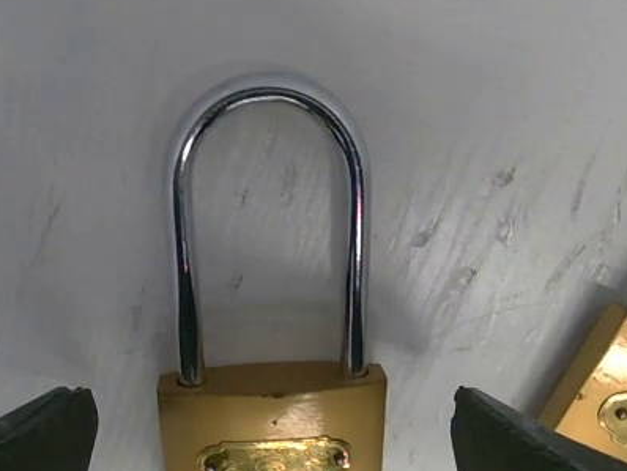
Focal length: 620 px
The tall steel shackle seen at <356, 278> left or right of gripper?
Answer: Right
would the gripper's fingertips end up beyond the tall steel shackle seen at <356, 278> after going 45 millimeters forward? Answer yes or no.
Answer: Yes
